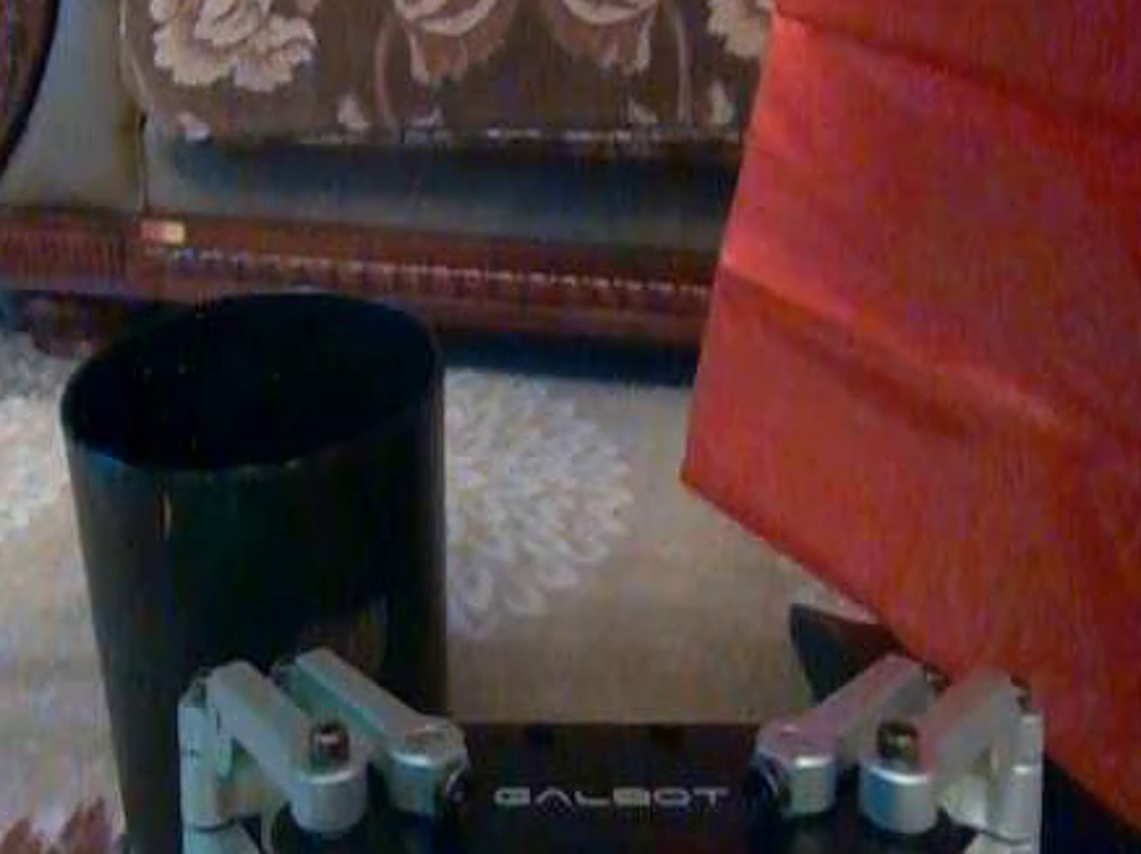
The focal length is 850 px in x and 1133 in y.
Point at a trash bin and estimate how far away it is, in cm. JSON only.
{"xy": [288, 547], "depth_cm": 43.1}
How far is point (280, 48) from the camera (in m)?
0.914
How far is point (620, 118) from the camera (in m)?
0.890
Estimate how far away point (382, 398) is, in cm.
61.4
